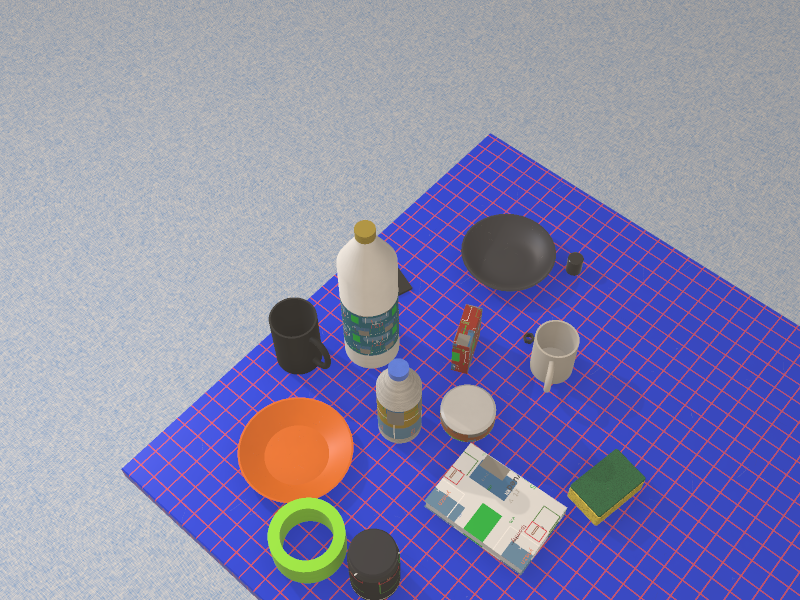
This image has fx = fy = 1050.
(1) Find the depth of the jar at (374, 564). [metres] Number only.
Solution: 1.38
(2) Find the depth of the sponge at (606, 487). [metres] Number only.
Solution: 1.51
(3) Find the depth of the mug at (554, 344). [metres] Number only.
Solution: 1.67
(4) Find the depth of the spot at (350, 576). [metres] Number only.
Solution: 1.43
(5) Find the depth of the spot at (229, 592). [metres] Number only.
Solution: 2.29
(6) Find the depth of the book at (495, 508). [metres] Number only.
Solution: 1.52
